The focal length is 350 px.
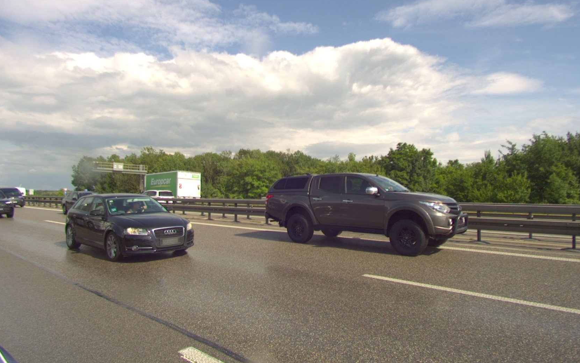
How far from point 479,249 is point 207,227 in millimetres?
9439

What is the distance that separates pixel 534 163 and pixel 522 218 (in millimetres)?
46214

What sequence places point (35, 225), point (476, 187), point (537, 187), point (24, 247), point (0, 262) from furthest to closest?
point (476, 187) > point (537, 187) > point (35, 225) > point (24, 247) > point (0, 262)

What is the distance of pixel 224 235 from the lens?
11150mm

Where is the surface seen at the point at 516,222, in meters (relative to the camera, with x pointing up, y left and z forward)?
(-0.98, -5.55, 8.75)

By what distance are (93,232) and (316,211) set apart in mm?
5308

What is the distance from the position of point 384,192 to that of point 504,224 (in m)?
3.49

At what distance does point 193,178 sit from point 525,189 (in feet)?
125

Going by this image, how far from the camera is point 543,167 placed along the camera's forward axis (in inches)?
1798

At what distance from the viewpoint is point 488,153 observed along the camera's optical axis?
56.5 meters

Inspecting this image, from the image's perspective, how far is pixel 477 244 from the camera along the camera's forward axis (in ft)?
30.1

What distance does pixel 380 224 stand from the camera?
804 cm

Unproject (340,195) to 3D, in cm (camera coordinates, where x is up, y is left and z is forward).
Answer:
(-33, -126, 875)

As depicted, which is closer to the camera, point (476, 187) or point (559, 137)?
point (476, 187)

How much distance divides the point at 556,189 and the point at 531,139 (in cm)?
966

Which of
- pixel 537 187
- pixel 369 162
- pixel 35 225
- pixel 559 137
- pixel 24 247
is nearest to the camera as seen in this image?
pixel 24 247

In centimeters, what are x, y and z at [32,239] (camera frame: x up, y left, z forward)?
(-177, 807, 1072)

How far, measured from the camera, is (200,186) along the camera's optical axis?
103 ft

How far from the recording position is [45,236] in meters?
11.2

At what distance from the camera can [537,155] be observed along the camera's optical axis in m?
46.7

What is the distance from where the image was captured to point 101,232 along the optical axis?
7.46 meters

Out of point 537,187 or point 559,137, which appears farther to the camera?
point 559,137
